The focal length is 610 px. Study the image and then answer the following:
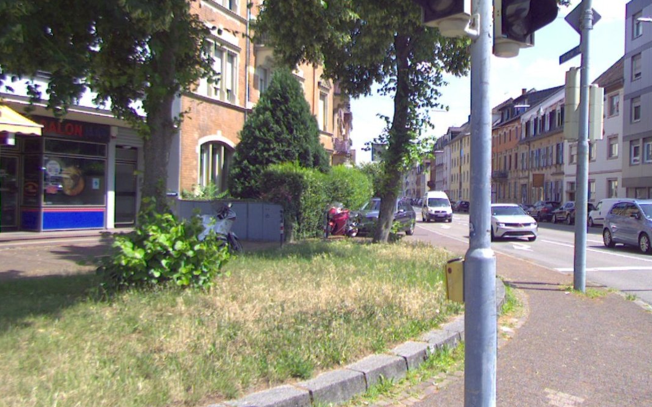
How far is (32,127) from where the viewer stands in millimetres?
14486

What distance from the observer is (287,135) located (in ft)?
70.2

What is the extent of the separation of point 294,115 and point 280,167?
2838mm

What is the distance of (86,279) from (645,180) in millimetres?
37273

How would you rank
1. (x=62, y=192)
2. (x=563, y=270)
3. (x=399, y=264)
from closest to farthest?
(x=399, y=264) → (x=563, y=270) → (x=62, y=192)

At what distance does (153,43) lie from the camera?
22.6 feet

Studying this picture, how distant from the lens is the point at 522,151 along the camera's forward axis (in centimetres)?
6612

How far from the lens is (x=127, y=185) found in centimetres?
2111

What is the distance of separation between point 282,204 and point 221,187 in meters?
5.09

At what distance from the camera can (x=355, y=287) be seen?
7.07 meters

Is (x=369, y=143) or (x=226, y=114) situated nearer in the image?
(x=369, y=143)

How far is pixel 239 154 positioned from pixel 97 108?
11.7 meters

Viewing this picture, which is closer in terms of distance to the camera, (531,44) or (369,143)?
(531,44)

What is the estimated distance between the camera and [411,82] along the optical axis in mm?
13988

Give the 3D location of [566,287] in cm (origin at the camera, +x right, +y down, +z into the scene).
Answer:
(376, 126, 923)

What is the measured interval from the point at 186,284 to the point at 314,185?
12.7 metres

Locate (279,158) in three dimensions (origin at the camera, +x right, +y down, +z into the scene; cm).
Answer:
(-157, -148, 2112)

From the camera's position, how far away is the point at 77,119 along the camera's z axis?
1840cm

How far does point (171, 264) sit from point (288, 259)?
11.9ft

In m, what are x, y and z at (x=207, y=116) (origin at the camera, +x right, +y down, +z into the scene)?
(-4.11, -2.93, 21.92)

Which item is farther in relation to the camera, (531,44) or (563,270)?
(563,270)

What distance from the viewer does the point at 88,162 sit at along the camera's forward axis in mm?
19734

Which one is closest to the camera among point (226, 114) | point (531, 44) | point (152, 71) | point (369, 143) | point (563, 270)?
point (531, 44)
